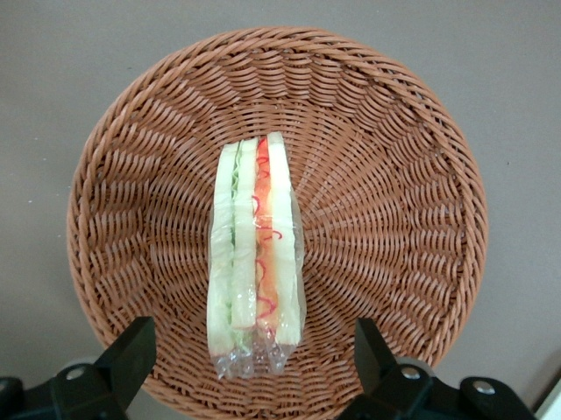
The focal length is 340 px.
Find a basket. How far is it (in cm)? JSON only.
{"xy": [387, 181], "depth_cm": 26.9}
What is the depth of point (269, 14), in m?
0.265
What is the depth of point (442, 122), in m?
0.226
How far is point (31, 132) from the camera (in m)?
0.276
